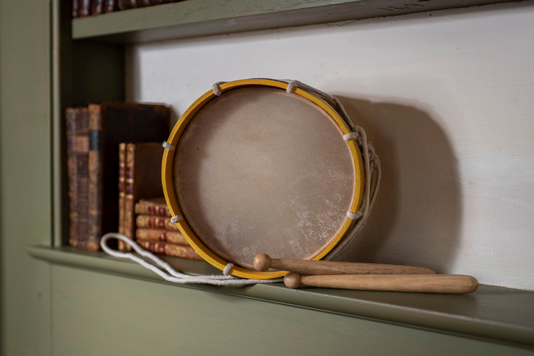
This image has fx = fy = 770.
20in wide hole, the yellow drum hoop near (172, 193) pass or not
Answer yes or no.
Yes.
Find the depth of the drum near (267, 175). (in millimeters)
821
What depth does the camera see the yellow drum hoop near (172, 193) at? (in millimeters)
856
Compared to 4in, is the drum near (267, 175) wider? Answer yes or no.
Yes.
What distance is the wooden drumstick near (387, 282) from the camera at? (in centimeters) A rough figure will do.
75
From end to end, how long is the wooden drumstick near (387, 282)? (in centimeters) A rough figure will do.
19
